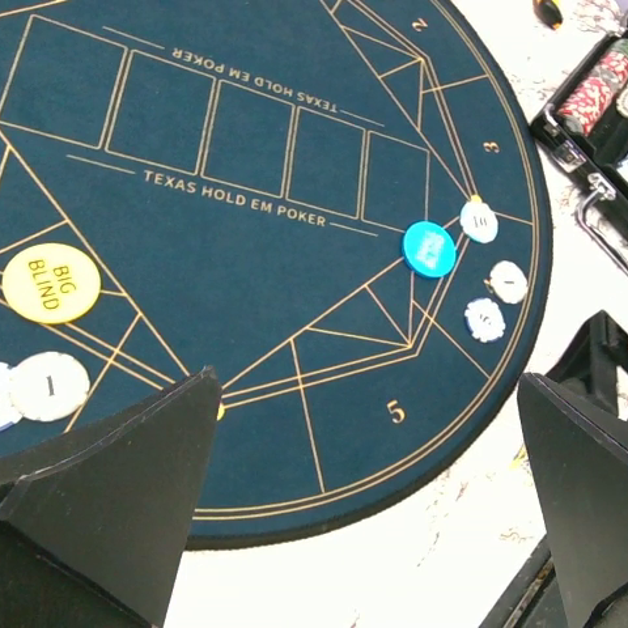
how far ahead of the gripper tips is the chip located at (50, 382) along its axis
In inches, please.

3.2

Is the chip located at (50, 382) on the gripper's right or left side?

left

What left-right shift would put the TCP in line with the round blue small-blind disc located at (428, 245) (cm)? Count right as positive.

+3.9

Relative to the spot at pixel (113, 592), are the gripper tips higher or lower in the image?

higher

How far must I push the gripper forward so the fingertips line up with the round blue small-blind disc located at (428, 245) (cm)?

24.6

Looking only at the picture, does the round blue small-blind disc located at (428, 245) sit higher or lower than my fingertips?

higher

